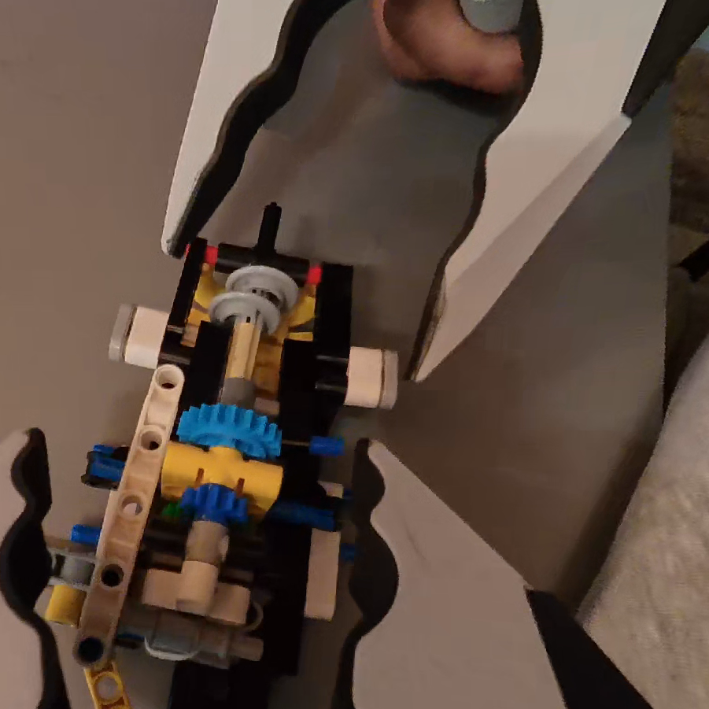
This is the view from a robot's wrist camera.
Prompt: Range to the spot at (2, 134)?
A. 21 cm
B. 31 cm
Response: A. 21 cm

Prompt: Camera distance of the spot at (99, 24)?
A. 25 cm
B. 54 cm
Response: A. 25 cm

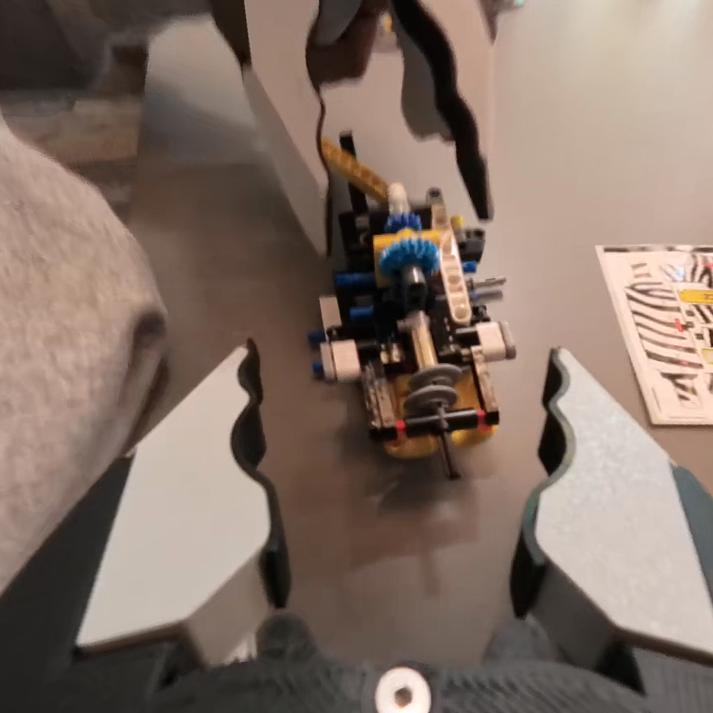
Prompt: Range to the spot at (576, 158)?
A. 7 cm
B. 55 cm
C. 27 cm
D. 14 cm
Response: C. 27 cm

Prompt: Camera distance of the spot at (387, 270)?
A. 27 cm
B. 10 cm
C. 16 cm
Response: C. 16 cm

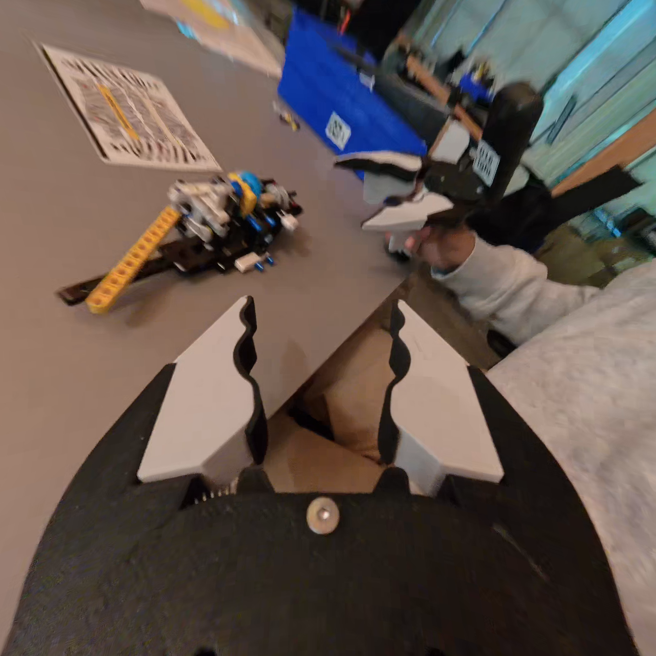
Prompt: Range to the spot at (631, 440)?
A. 31 cm
B. 55 cm
C. 97 cm
D. 18 cm
Response: D. 18 cm

Prompt: Camera distance of the spot at (295, 481)?
A. 22 cm
B. 60 cm
C. 36 cm
D. 13 cm
Response: A. 22 cm

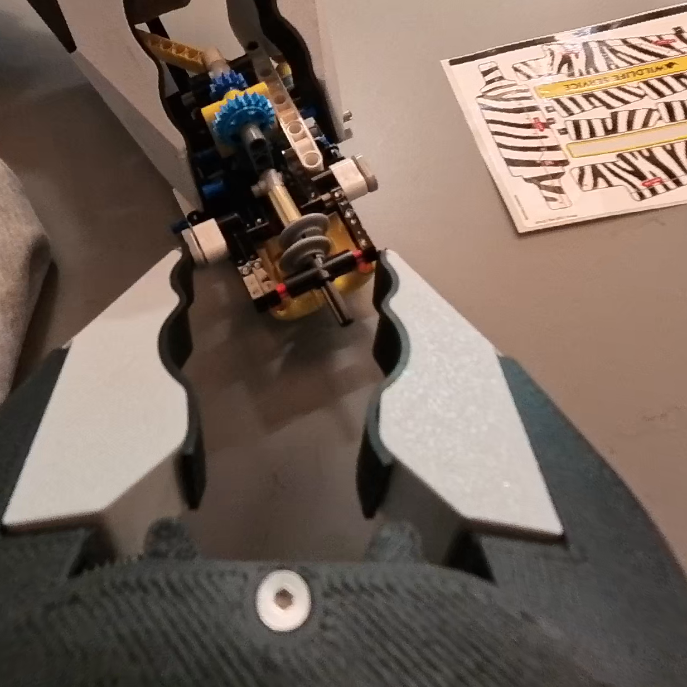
Prompt: Range to the spot at (499, 472)?
A. 35 cm
B. 7 cm
C. 21 cm
D. 12 cm
Response: B. 7 cm

Prompt: Camera distance of the spot at (436, 31)?
A. 22 cm
B. 47 cm
Response: A. 22 cm

